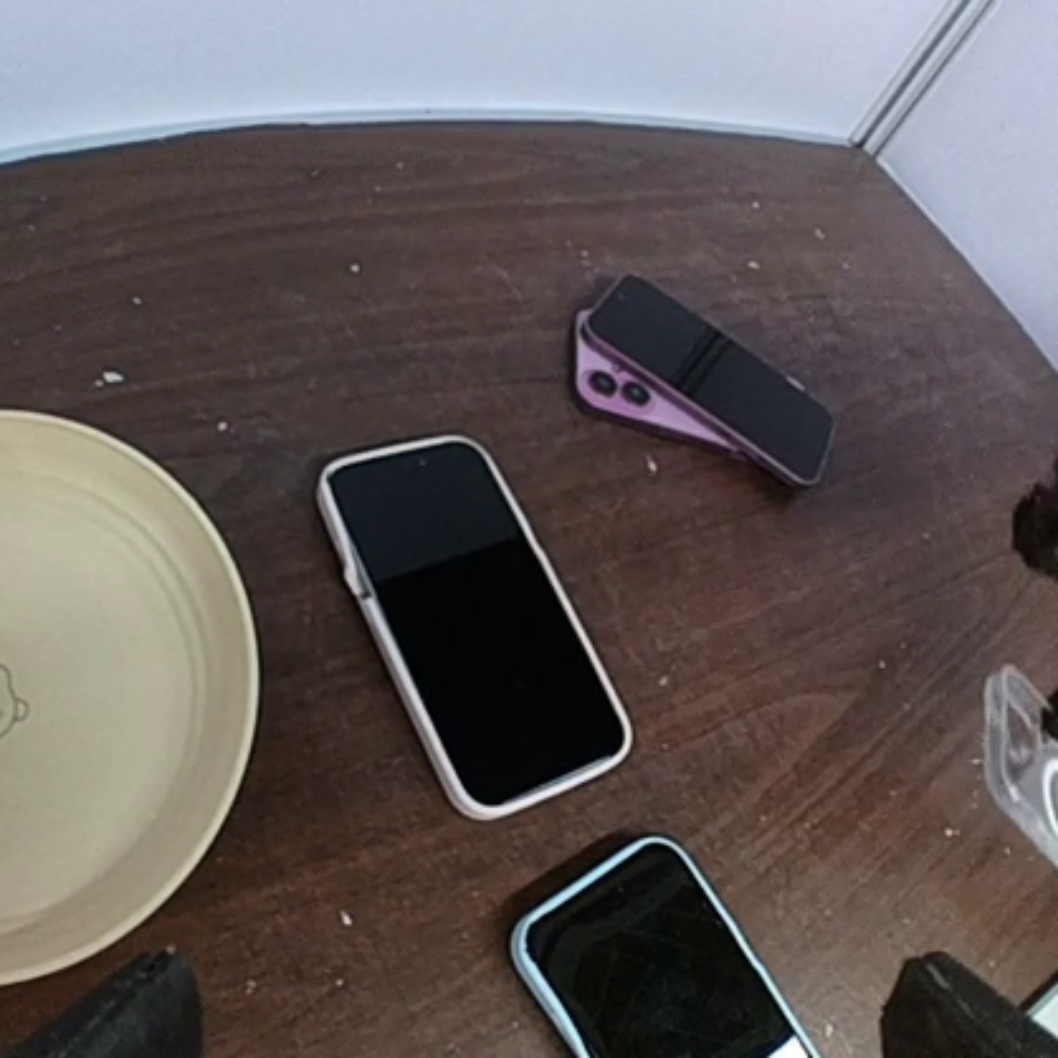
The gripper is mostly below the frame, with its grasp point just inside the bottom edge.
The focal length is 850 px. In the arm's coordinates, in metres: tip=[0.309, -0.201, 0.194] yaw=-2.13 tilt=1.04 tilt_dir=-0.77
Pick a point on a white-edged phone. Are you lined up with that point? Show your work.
White-edged phone: pixel (510, 699)
Spot straight below the gripper: (345, 1040)
Offset right in the picture ≈ 0.048 m
Offset up in the picture ≈ 0.123 m
Picture right, in the arm's axes = (cos(yaw), sin(yaw)) = (cos(-2.13), sin(-2.13)) = (-0.531, -0.848)
Picture up, in the arm's axes = (-sin(yaw), cos(yaw)) = (0.848, -0.531)
Move = offset right × picture right + offset up × picture up = 0.048 × (-0.531, -0.848) + 0.123 × (0.848, -0.531) = (0.079, -0.106) m
New position = tip + move = (0.309, -0.201) + (0.079, -0.106) = (0.388, -0.307) m
Length of the move = √(0.079² + (-0.106)²) = 0.132 m
Lined up (within 0.02 m)? 0.132 ≥ 0.02, so no
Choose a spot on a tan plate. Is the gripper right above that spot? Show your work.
Tan plate: pixel (67, 798)
Spot straight below the gripper: (345, 1040)
Offset right in the picture ≈ -0.099 m
Offset up in the picture ≈ 0.063 m
Picture right, in the arm's axes = (cos(yaw), sin(yaw)) = (cos(-2.13), sin(-2.13)) = (-0.531, -0.848)
Picture up, in the arm's axes = (-sin(yaw), cos(yaw)) = (0.848, -0.531)
Move = offset right × picture right + offset up × picture up = -0.099 × (-0.531, -0.848) + 0.063 × (0.848, -0.531) = (0.106, 0.050) m
New position = tip + move = (0.309, -0.201) + (0.106, 0.050) = (0.415, -0.151) m
Length of the move = √(0.106² + 0.050²) = 0.117 m
Lined up (within 0.02 m)? 0.117 ≥ 0.02, so no
